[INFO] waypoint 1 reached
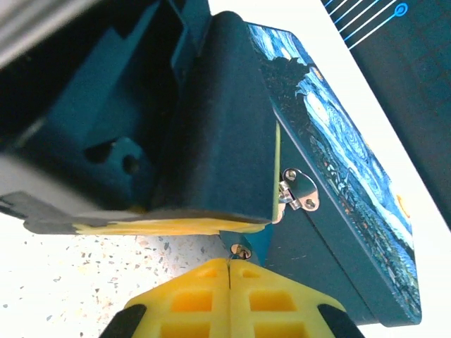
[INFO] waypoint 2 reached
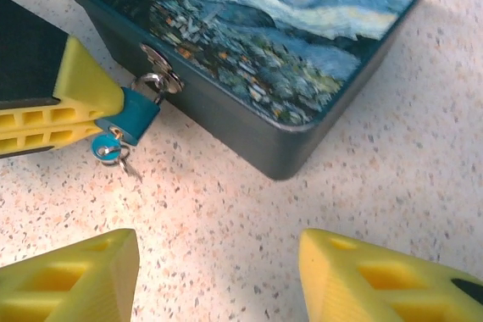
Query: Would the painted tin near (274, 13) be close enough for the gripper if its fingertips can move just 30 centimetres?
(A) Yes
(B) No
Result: (A) Yes
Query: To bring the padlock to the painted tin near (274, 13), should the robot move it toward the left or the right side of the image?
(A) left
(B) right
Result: (B) right
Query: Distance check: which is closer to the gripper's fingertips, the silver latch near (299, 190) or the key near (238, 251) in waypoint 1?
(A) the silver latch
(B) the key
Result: (B) the key
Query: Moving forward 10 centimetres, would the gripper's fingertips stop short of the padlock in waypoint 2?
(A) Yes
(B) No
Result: (B) No
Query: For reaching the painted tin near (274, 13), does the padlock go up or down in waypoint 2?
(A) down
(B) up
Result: (B) up
